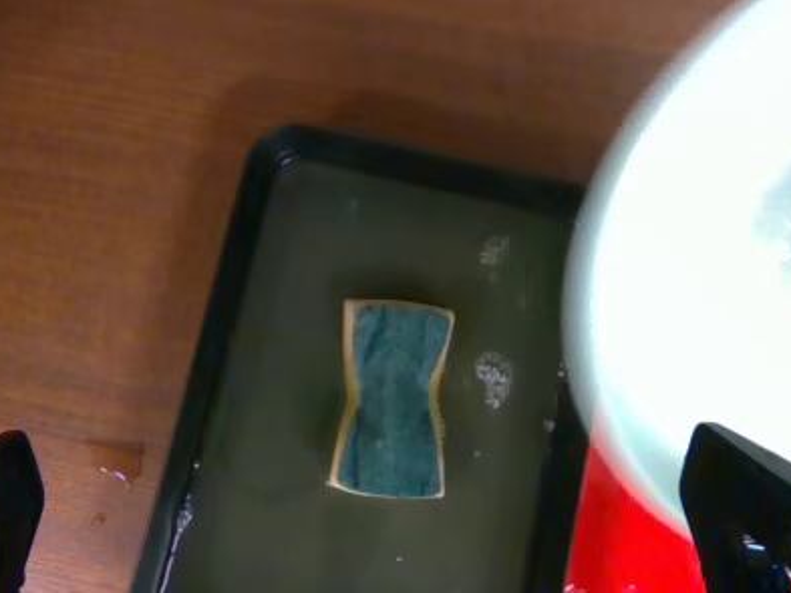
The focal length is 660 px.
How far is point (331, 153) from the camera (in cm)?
35.2
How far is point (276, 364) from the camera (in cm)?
34.1
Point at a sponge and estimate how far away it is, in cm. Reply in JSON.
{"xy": [389, 453], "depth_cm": 30.7}
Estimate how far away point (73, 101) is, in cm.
37.7
